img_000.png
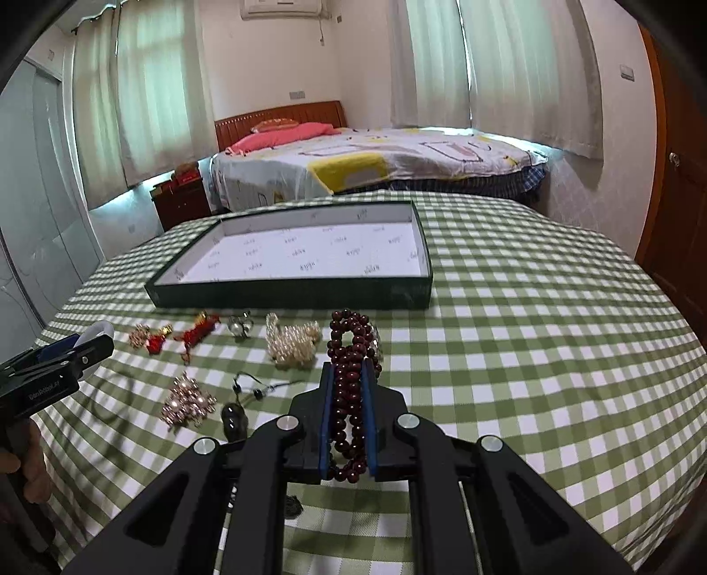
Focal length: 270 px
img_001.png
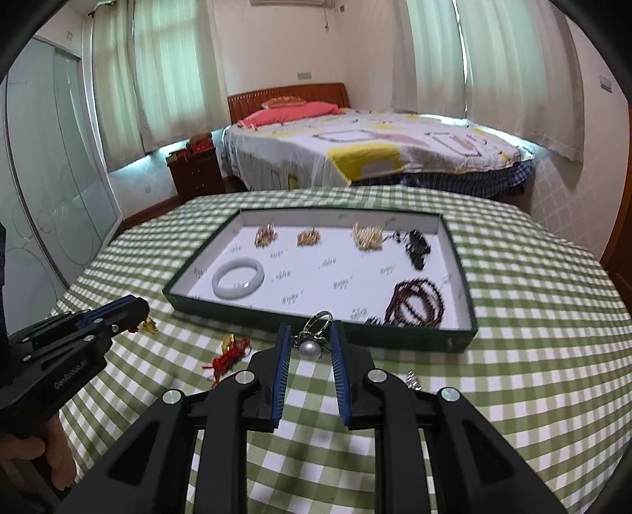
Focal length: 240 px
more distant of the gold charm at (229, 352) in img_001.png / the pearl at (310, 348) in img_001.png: the gold charm
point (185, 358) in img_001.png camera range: 0.215 m
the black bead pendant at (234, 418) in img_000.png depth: 0.152 m
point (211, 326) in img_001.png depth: 0.247 m
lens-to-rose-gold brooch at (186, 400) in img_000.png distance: 0.166 m
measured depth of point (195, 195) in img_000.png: 1.830 m
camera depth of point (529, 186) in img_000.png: 1.062 m
